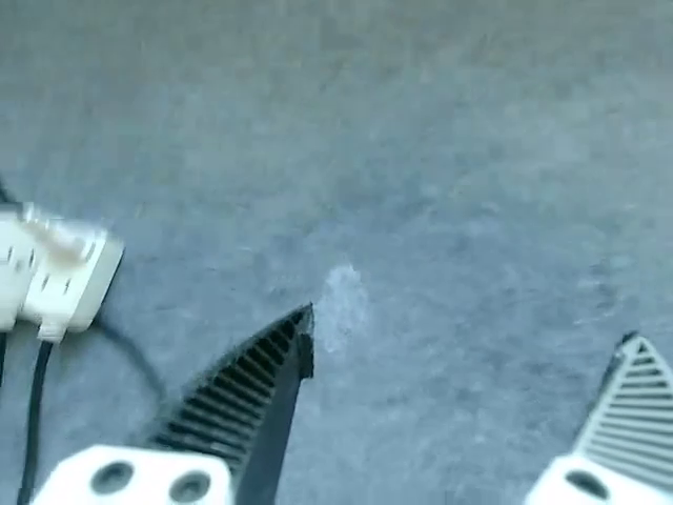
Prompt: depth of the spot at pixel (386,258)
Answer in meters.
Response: 0.231 meters.

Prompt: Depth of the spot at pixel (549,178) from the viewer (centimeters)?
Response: 22.9 centimeters.

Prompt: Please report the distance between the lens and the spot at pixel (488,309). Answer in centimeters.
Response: 21.8 centimeters.

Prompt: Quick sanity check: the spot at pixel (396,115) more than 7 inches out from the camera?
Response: Yes.

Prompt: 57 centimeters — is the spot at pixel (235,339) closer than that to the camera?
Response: Yes.

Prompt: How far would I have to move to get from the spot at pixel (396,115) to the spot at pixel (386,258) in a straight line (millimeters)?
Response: 77 millimeters.

